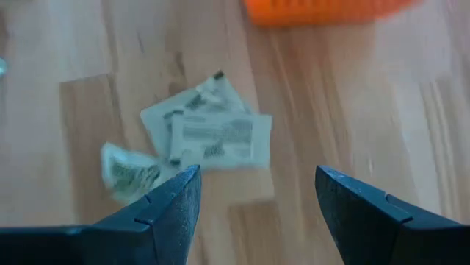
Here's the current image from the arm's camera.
[request] Quick one: fingertip distance to the packet seen at (221, 140), in millimetres?
[reply] approx. 52 mm
[request] How far are the gripper fingertips from the orange bin seen at (272, 12), in millimetres?
[reply] approx. 89 mm
